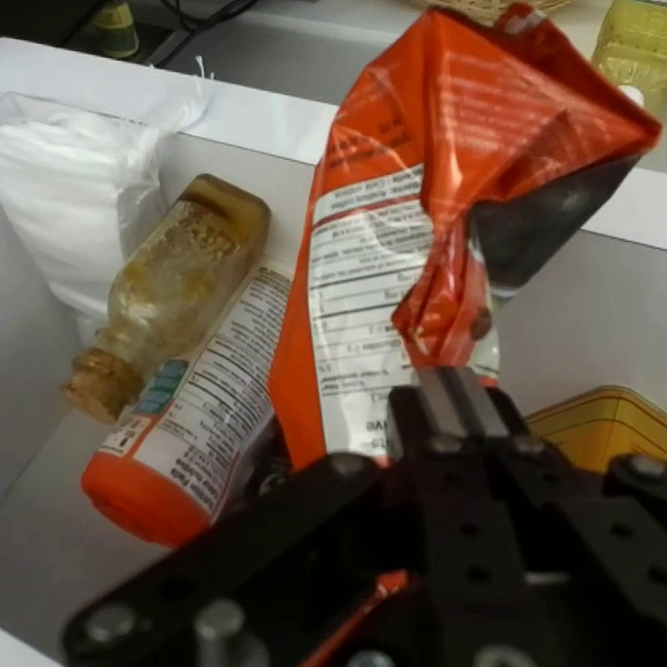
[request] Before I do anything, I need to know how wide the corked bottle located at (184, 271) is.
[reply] About 46 millimetres
